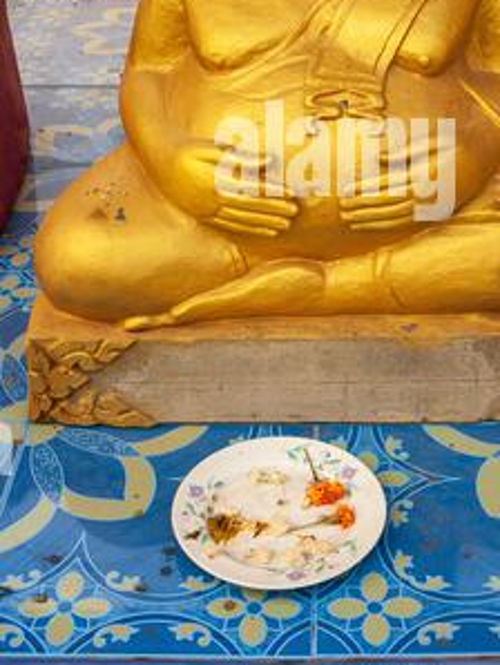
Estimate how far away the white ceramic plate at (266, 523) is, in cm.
213.2
